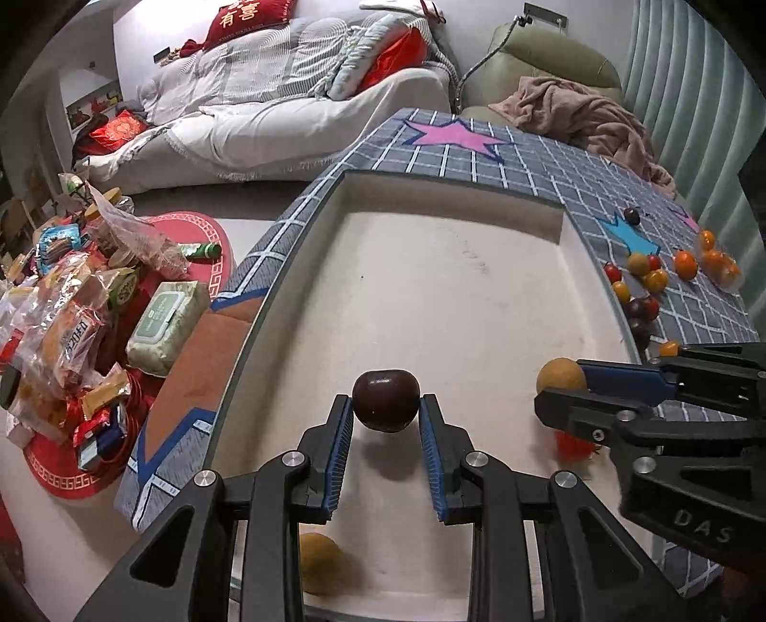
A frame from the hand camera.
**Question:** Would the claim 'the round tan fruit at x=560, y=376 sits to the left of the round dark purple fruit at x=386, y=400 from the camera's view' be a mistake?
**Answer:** yes

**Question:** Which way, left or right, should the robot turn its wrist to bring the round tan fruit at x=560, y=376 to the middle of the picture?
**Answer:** right

